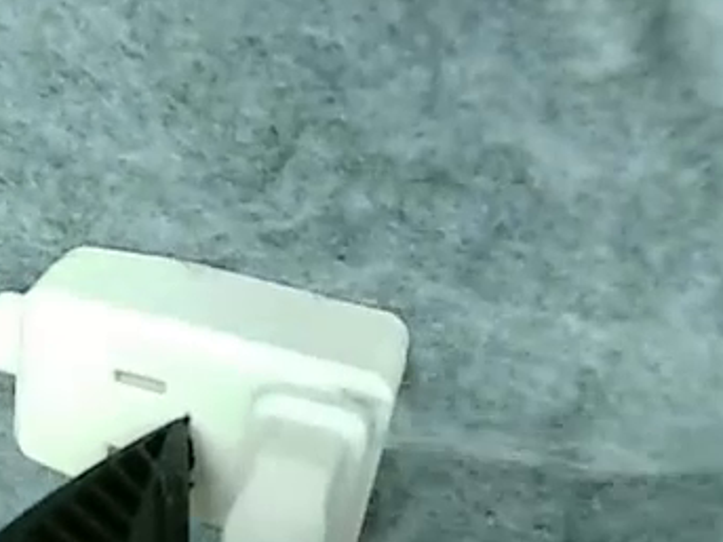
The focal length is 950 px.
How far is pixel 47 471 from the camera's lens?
0.435 ft

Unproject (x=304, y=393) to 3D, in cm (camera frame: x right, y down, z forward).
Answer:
(-0.7, 1.5, 11.7)

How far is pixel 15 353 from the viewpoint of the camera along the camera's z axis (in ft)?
0.408

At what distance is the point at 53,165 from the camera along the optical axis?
4.33 inches

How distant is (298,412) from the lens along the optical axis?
0.118 m

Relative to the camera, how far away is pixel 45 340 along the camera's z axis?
0.121 meters

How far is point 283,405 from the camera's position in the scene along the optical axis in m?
0.118

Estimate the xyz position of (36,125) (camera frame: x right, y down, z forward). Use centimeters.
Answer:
(-3.7, -1.7, 10.7)

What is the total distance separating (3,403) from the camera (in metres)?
0.126

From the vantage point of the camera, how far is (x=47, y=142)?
0.355ft
